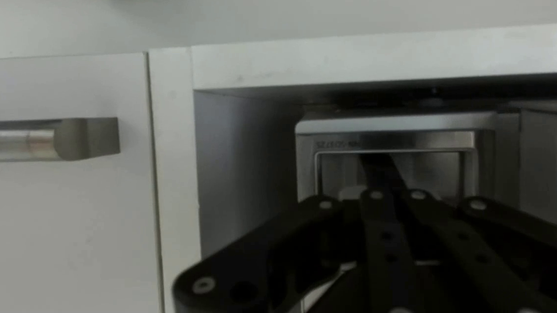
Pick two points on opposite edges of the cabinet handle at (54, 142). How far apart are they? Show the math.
Physical size ~ 1.5 cm
Opposite edges: (54, 120), (55, 161)
Size in pixels = sqrt((55 - 54)**2 + (161 - 120)**2) = 41 px
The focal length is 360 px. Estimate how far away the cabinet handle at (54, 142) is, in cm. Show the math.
Distance from the camera = focal length * physical size / size in pixels = 360 * 1.5 / 41 = 13.2 cm
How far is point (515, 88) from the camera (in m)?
0.169
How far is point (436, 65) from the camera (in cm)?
13.7
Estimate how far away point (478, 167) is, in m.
0.150
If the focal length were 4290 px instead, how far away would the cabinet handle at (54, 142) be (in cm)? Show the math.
Distance from the camera = focal length * physical size / size in pixels = 4290 * 1.5 / 41 = 157.0 cm
